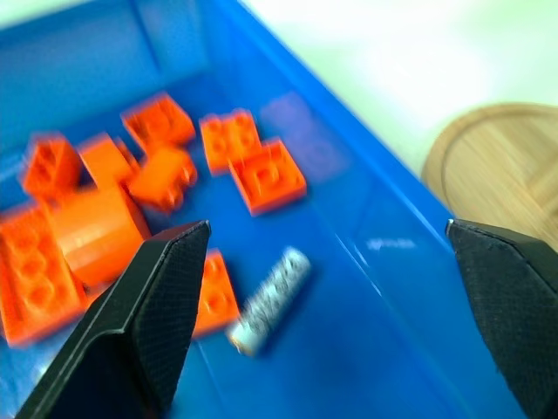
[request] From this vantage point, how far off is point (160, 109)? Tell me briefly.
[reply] By my estimate, point (160, 109) is 20.9cm from the camera.
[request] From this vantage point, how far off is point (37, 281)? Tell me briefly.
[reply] By my estimate, point (37, 281) is 15.1cm from the camera.
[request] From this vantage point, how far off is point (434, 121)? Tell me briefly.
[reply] By my estimate, point (434, 121) is 22.6cm from the camera.
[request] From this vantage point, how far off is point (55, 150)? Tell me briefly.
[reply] By my estimate, point (55, 150) is 18.4cm from the camera.
